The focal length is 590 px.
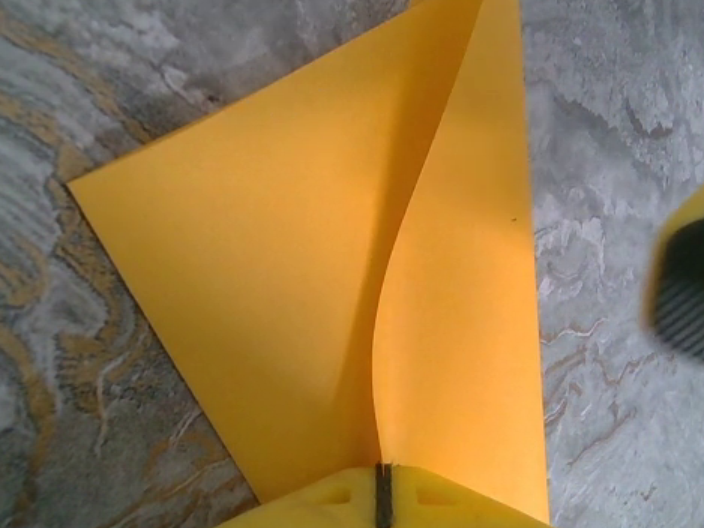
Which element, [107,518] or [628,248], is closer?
[107,518]

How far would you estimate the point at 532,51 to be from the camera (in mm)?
124

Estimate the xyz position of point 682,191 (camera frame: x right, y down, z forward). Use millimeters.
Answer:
(115, -25, 200)

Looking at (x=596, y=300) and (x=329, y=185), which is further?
(x=596, y=300)

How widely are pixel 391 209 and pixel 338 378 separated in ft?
0.088

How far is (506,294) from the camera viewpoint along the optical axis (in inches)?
4.08

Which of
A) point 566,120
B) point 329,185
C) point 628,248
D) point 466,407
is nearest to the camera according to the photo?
point 329,185

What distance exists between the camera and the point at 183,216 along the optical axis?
0.070 meters

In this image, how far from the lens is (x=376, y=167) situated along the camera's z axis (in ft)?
0.290

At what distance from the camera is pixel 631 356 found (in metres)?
0.178

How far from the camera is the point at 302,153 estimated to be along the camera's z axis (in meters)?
0.080

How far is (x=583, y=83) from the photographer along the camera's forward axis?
0.142m

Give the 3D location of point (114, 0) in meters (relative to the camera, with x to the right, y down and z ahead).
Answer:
(-0.025, -0.028, 0.064)

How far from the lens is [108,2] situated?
6.4 cm

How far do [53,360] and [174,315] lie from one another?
0.014 meters

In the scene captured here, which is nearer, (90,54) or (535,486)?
(90,54)

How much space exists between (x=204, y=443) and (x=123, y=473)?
1.1 cm

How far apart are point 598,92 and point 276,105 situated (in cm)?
10.4

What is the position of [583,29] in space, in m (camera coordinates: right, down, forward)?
(0.055, -0.056, 0.140)

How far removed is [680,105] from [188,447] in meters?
0.192

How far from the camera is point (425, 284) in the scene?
3.72 inches

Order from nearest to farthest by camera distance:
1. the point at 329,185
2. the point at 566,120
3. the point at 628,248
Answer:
the point at 329,185 → the point at 566,120 → the point at 628,248

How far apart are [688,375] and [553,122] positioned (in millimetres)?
145
